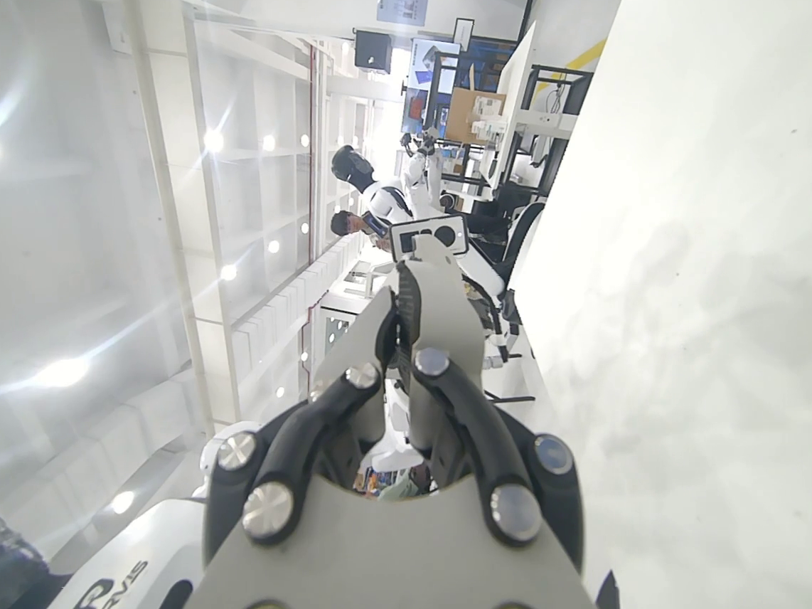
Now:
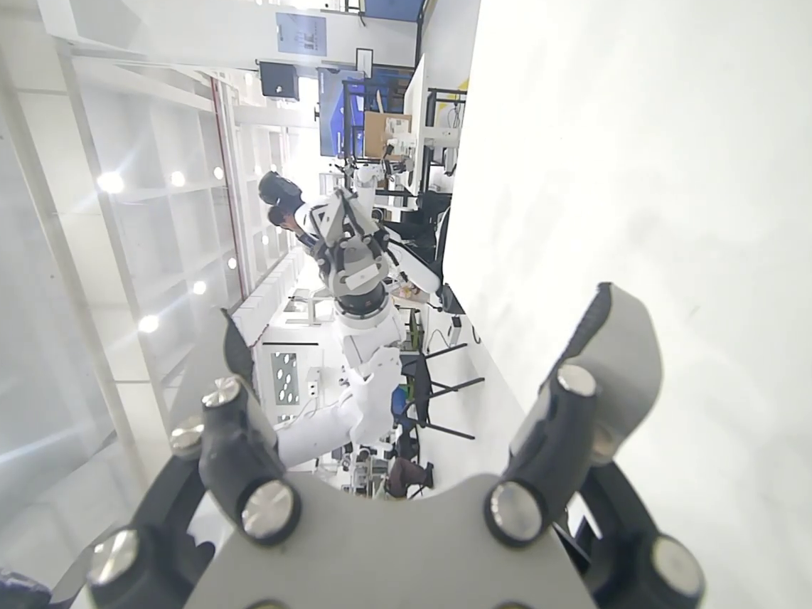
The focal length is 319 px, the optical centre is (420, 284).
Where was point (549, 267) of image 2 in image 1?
[726, 390]
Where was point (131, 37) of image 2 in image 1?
[244, 2]
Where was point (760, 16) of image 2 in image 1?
out of view
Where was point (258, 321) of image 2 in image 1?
[319, 285]
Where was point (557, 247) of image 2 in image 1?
[757, 364]
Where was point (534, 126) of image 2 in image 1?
[741, 124]
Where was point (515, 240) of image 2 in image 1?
[644, 305]
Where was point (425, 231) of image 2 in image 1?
[497, 226]
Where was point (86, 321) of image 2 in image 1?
[180, 262]
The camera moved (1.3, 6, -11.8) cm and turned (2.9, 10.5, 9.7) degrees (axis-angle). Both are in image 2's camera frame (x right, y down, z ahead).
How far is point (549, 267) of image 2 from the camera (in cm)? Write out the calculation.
Same point in image 1: (726, 390)
Lens distortion: small
Without the rotation = (726, 390) rotated by (-2.9, -10.5, -9.7) degrees = (645, 350)
Parallax in x = 645 - 549 = 96 px
Pixels from centre = 645 - 420 = 225 px
Depth = (focal length * move right - pixels from centre * move ahead) / parallax = (319 * 1.3 - 225 * (-11.8)) / 96 = (414.7 - (-2655)) / 96 = 3069.7 / 96 = 32.0 cm
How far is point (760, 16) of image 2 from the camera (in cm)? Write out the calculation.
Same point in image 1: out of view, so can't triangulate
Estimated depth ≈ 14.1 cm
